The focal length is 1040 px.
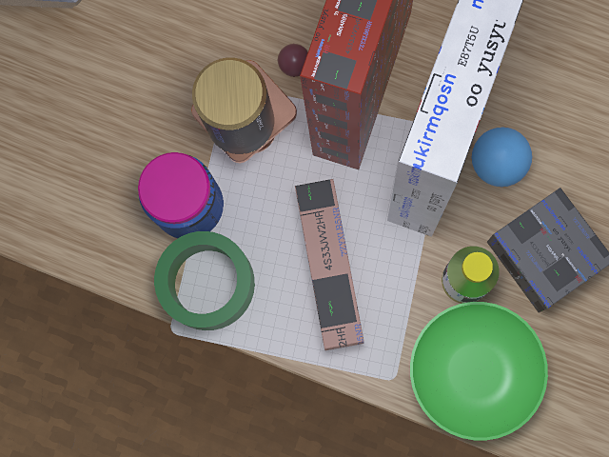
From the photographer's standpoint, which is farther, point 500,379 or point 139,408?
point 139,408

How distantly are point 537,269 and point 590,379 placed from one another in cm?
14.4

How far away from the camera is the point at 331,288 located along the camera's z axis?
3.725 feet

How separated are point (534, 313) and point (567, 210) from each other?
0.124 meters

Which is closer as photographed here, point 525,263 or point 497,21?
point 497,21

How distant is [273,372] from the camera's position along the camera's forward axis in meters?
2.027

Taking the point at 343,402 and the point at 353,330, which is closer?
the point at 353,330

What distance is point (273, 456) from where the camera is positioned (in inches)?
78.78

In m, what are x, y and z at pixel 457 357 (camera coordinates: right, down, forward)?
(0.170, 0.143, 1.150)

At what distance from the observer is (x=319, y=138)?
3.634 ft

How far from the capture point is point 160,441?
2.016 metres

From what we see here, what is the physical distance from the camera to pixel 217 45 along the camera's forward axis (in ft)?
4.026

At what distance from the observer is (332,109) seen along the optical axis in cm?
97.6

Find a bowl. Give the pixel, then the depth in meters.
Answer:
(479,370), 1.146 meters

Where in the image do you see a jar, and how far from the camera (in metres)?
[180,194], 1.090 metres

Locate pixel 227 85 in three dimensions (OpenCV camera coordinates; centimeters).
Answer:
(-7.5, -14.1, 102.2)

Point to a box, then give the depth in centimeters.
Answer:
(450, 111), 89.5 centimeters

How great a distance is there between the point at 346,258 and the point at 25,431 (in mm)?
1129

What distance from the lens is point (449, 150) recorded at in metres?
0.889

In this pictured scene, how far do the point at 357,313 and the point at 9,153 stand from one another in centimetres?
44.9
